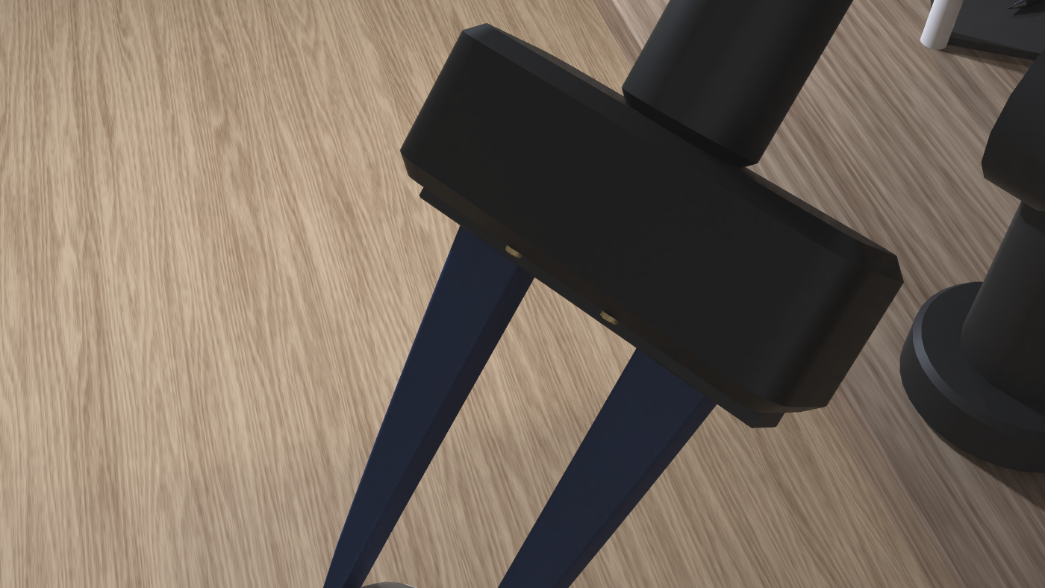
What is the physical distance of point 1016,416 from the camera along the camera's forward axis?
74.5 cm

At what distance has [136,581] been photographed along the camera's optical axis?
144.1 cm

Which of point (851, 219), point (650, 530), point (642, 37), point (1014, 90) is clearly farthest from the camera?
point (650, 530)

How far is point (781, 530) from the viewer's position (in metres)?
1.571

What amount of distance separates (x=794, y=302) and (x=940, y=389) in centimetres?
49.1

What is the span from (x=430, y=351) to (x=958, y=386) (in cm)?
47.1

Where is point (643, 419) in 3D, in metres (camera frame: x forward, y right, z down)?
(0.344, 0.032, 0.033)

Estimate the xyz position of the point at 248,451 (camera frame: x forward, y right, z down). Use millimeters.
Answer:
(1581, -330, 190)

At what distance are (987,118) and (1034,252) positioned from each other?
34.2cm

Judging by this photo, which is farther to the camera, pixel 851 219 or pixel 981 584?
pixel 851 219

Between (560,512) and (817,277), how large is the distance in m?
0.099

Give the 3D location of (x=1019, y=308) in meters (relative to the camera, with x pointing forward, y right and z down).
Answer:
(0.724, 0.274, 0.008)

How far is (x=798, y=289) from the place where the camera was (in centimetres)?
30.5

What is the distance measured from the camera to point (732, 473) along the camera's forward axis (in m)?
1.626

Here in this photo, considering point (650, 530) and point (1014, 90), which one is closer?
point (1014, 90)

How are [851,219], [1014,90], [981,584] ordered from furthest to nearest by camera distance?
[851,219] > [981,584] > [1014,90]

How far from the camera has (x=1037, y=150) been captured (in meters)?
0.659

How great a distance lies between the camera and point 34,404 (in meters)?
1.602

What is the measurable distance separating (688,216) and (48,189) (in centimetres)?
172.2

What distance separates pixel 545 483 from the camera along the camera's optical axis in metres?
1.589

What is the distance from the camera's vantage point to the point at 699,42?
32.9cm

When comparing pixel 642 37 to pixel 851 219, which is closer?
pixel 851 219

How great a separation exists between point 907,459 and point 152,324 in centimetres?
118.5
